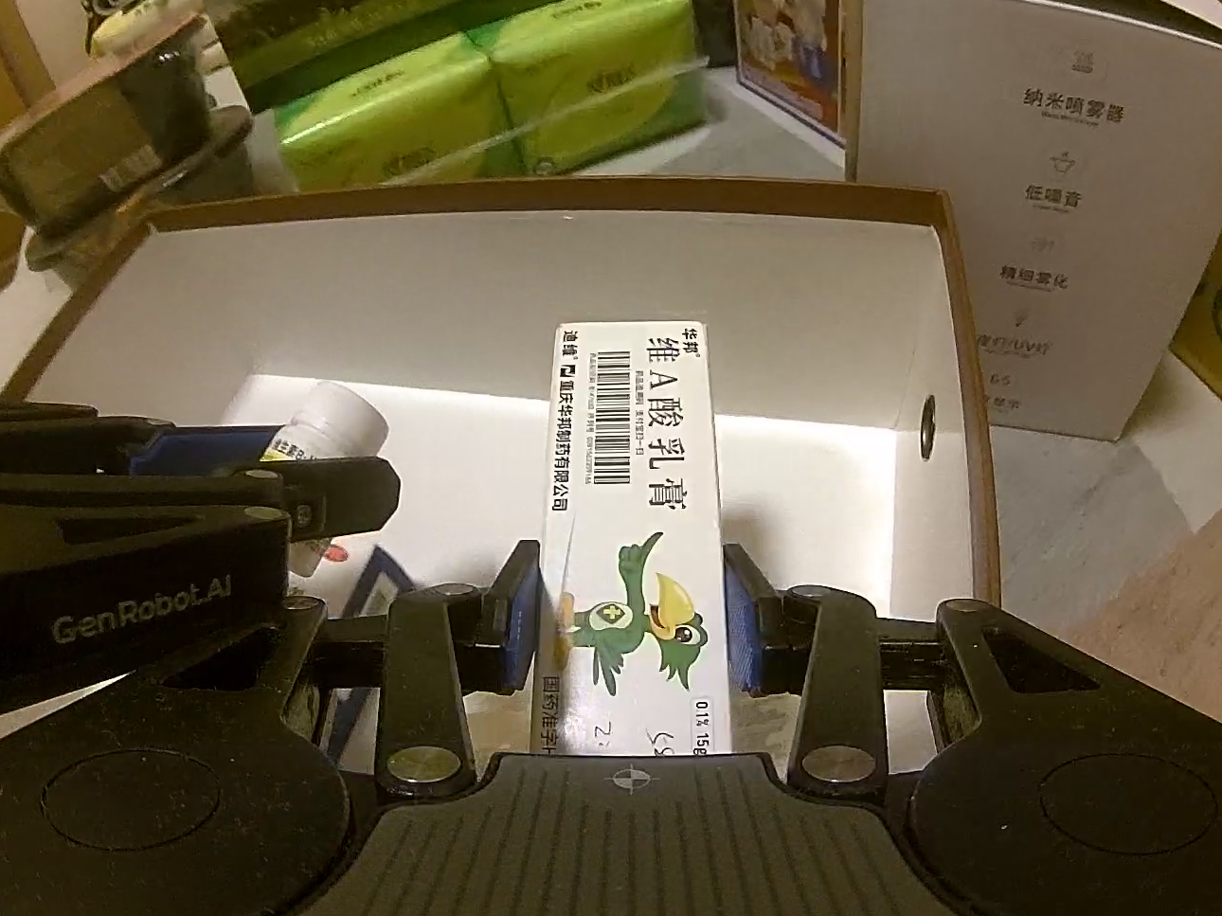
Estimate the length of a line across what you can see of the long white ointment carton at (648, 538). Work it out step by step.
True size ≈ 3.4 cm
Opposite edges: (542, 538), (721, 538)
Size in pixels = 721 - 542 = 179 px
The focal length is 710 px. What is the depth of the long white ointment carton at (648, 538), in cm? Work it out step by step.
Distance from the camera = focal length · true size / size in pixels = 710 · 3.4 / 179 = 13.5 cm
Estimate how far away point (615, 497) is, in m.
0.138
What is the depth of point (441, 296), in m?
0.274
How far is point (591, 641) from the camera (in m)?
0.120
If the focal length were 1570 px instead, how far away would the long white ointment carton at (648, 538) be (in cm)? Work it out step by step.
Distance from the camera = focal length · true size / size in pixels = 1570 · 3.4 / 179 = 29.8 cm
